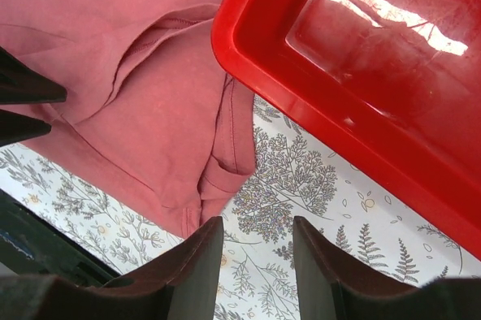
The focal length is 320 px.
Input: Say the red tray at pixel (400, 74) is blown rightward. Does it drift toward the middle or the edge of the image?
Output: The edge
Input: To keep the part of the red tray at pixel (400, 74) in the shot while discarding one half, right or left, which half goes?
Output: Left
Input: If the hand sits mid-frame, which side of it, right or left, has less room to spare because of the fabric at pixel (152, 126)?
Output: Left
